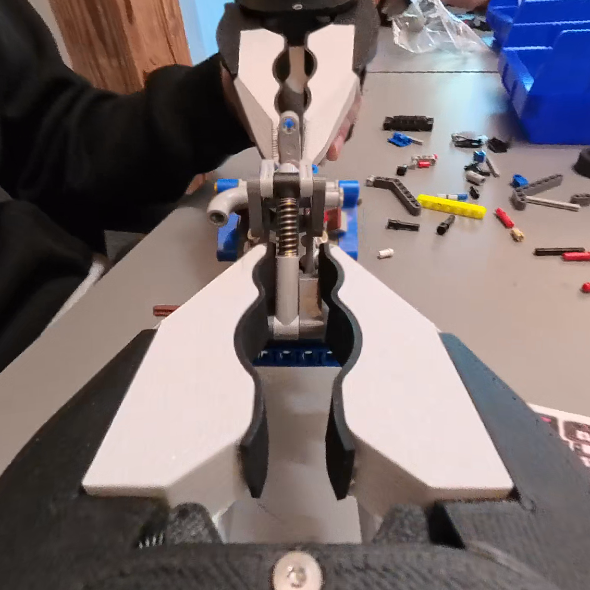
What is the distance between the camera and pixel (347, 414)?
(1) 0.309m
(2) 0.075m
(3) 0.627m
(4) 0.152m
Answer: (2) 0.075m
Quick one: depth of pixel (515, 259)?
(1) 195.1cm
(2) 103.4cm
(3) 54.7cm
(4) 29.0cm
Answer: (4) 29.0cm
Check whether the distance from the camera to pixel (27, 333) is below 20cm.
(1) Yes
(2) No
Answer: (2) No
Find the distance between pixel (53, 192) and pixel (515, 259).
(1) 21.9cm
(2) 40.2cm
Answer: (2) 40.2cm
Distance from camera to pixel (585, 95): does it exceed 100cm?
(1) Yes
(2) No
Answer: (2) No
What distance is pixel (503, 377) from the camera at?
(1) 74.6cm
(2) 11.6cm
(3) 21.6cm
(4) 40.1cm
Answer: (3) 21.6cm
